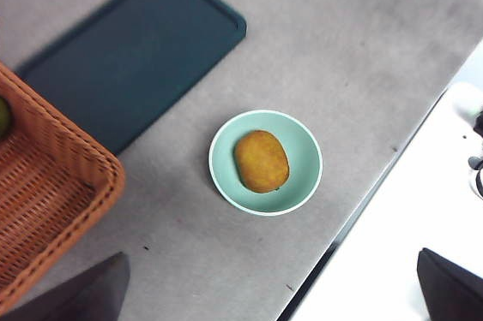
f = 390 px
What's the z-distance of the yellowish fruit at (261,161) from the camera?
Approximately 42.8 cm
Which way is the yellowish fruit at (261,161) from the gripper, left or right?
Left
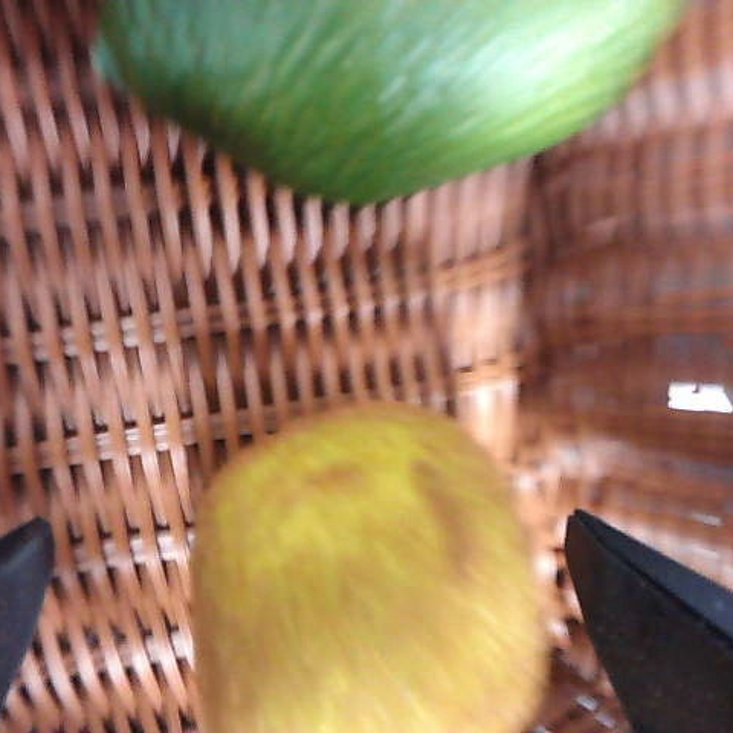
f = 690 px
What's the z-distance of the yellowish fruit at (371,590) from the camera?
Approximately 9.4 cm
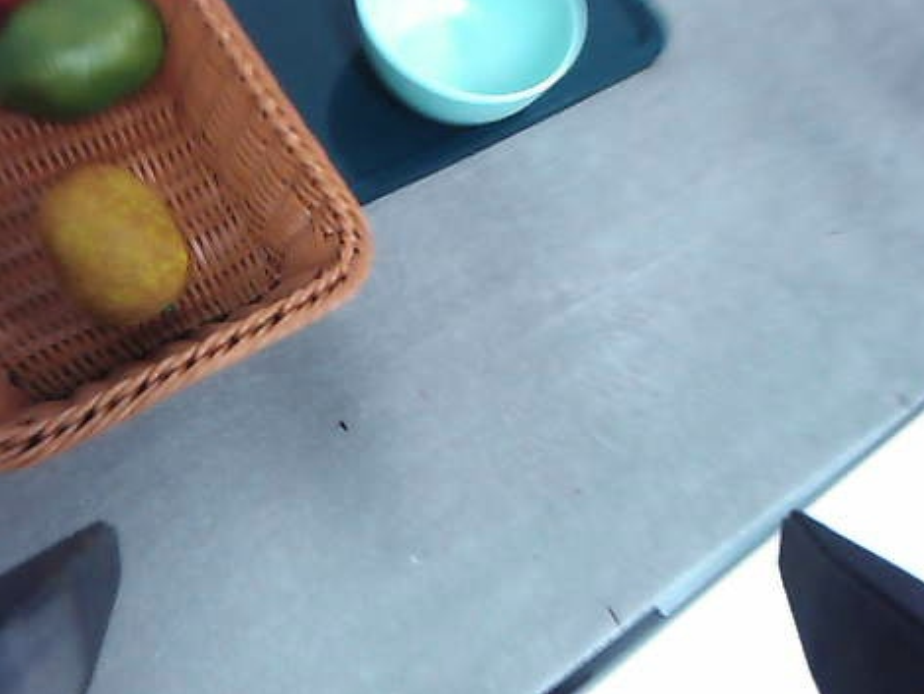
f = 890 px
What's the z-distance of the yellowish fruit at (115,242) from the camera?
Approximately 37.7 cm
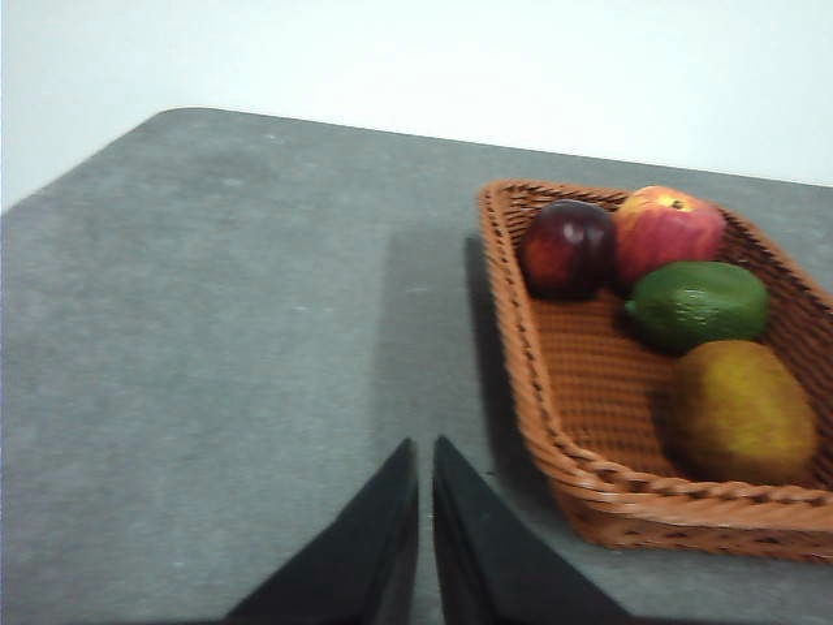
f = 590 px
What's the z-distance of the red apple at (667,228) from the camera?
Approximately 37.2 cm
